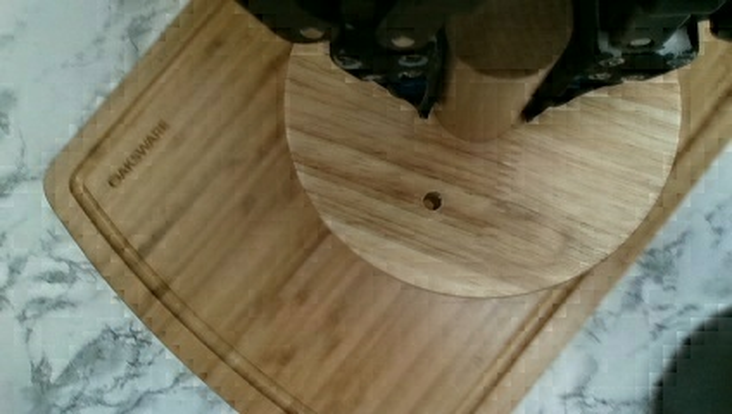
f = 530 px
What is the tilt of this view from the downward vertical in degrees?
approx. 8 deg
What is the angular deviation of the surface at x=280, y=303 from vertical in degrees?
approx. 89 deg
